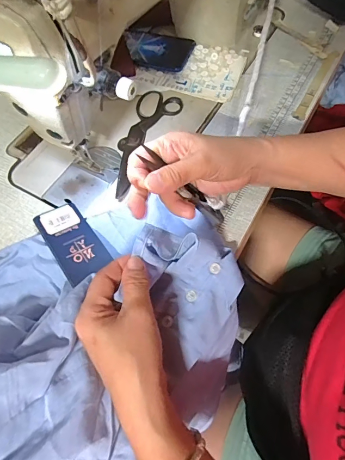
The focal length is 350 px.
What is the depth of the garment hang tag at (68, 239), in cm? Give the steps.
Edges: (52, 209), (93, 274)
Physical size across the line of sight ≈ 8.2 cm
Apparent size = sqrt((93 - 52)^2 + (274 - 209)^2) = 77 px
Depth = focal length * physical size / apparent size = 350 * 8.2 / 77 = 37.3 cm
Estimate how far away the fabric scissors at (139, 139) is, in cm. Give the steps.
Edges: (180, 98), (115, 197)
Physical size across the line of sight ≈ 15.0 cm
Apparent size = sqrt((180 - 115)^2 + (197 - 98)^2) = 118 px
Depth = focal length * physical size / apparent size = 350 * 15.0 / 118 = 44.5 cm
